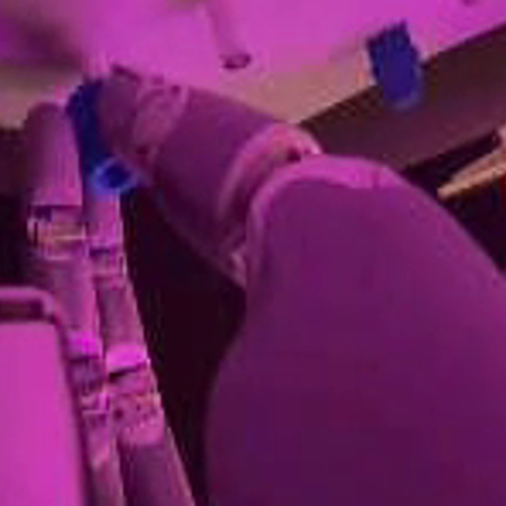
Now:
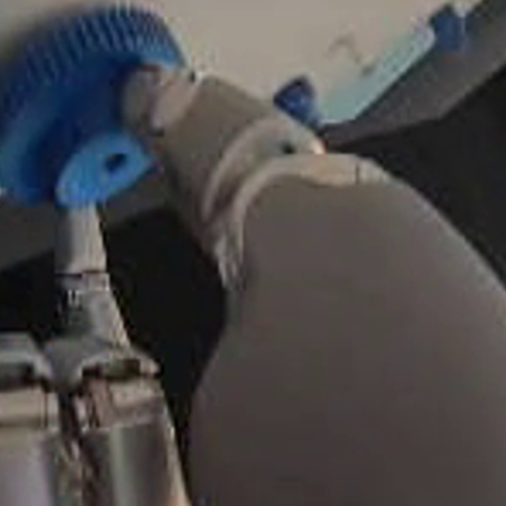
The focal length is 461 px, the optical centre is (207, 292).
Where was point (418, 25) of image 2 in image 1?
[350, 41]
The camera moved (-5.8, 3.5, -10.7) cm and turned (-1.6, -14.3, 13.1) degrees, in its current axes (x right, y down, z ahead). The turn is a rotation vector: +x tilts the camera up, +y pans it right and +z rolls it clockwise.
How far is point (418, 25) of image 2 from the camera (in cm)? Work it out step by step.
Same point in image 1: (350, 41)
Lens distortion: too large to triangulate
Estimated depth ≈ 25.9 cm
